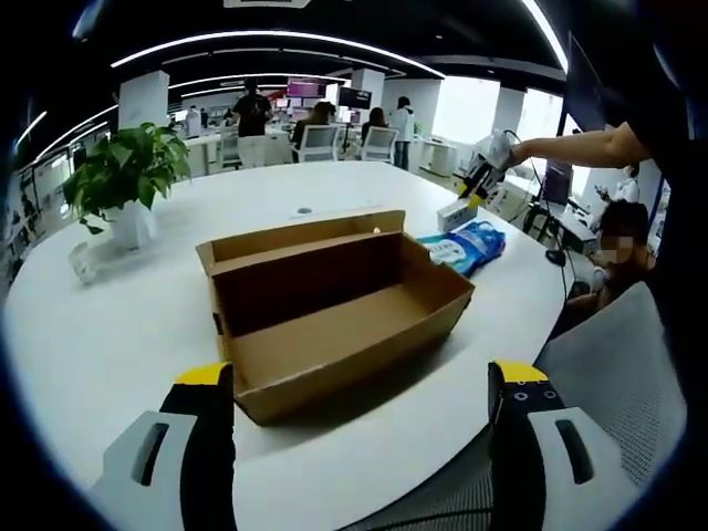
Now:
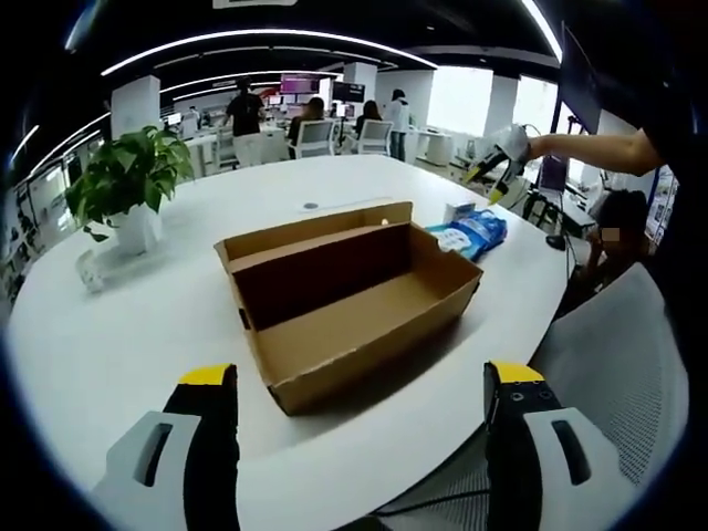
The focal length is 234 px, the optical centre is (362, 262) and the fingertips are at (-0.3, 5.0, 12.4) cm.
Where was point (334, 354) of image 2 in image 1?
[304, 368]
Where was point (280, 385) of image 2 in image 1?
[243, 396]
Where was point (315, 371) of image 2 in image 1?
[283, 383]
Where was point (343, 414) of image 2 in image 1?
[321, 426]
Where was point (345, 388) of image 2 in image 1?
[317, 402]
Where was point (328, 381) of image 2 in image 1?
[296, 394]
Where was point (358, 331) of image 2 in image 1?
[337, 343]
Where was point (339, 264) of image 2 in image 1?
[323, 272]
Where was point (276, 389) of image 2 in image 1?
[241, 400]
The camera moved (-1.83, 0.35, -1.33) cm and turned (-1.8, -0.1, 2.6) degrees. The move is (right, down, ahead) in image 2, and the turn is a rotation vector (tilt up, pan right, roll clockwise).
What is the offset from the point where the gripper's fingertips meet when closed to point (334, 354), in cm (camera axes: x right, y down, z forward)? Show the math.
In image 1: (304, 368)
Lens distortion: too large to triangulate
Depth ≈ 27.3 cm
Right of the camera ≈ -3.5 cm
Down from the camera ≈ 11.3 cm
From the fingertips = (right, down, depth) - fingertips = (-3.5, 11.3, 27.3) - (-0.3, 5.0, 12.4) = (-3.2, 6.3, 14.9) cm
Between the fingers? no
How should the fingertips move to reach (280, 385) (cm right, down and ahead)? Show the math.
In image 1: (243, 396)
Lens distortion: too large to triangulate
Depth ≈ 15.5 cm
Right of the camera ≈ -6.3 cm
Down from the camera ≈ 9.5 cm
From the fingertips = (right, down, depth) - fingertips = (-6.3, 9.5, 15.5) - (-0.3, 5.0, 12.4) = (-6.0, 4.5, 3.1) cm
Between the fingers? no
